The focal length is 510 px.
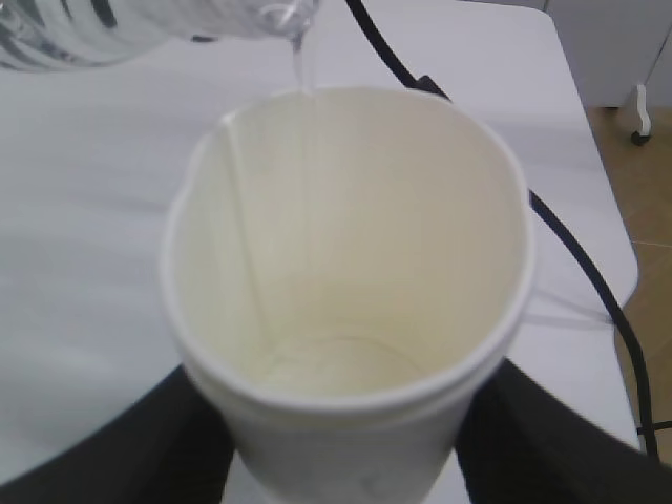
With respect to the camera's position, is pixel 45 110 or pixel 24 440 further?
pixel 45 110

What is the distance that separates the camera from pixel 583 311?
257 millimetres

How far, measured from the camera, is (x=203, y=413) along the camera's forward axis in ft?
0.29

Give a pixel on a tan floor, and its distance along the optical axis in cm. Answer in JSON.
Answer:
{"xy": [651, 242], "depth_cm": 125.9}

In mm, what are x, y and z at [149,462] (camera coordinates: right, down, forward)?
(-25, 30, 70)

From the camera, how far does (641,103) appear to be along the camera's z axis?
1.50 metres

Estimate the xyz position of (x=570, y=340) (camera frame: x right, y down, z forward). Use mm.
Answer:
(110, 50, 243)

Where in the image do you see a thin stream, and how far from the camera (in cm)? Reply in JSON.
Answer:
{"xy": [301, 63], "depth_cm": 42.6}

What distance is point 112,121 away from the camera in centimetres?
36.3

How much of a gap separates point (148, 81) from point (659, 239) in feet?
4.18

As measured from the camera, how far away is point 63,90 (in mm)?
392

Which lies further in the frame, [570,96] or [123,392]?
[570,96]

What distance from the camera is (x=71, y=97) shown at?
1.262ft

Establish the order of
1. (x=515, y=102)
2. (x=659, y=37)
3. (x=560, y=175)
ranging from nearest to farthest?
(x=560, y=175), (x=515, y=102), (x=659, y=37)

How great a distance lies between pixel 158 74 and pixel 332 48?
15.0 cm

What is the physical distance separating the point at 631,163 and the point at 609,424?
1.49m

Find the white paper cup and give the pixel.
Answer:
(347, 295)

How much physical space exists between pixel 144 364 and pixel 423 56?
351mm

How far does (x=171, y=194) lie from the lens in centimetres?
30.8

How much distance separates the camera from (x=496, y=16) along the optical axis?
1.719ft
